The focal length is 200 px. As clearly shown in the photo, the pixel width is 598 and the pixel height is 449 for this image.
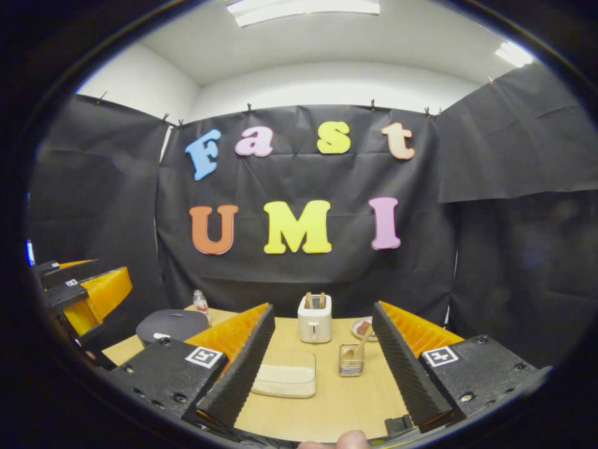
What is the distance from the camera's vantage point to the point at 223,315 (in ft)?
2.922

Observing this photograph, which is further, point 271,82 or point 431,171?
point 271,82

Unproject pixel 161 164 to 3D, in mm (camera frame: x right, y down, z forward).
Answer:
(-875, -424, 976)

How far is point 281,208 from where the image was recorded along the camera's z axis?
1.083 metres

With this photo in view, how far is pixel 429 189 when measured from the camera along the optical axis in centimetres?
100.9

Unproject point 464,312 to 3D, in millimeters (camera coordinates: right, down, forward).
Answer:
(894, 556, 713)

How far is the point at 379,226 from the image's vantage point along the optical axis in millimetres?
1013

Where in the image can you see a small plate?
[362, 329]

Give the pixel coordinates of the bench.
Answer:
(326, 405)

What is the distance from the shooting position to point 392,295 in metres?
0.951

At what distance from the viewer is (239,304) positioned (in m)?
1.010

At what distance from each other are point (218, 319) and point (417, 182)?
138.2 cm

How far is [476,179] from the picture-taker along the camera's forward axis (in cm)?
69.7

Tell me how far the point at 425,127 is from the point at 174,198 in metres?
1.750

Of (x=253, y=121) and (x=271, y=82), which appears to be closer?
(x=253, y=121)

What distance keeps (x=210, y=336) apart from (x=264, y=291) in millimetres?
990

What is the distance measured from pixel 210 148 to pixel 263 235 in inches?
28.06

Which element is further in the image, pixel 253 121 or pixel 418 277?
pixel 253 121

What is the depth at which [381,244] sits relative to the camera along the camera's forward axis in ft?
3.268
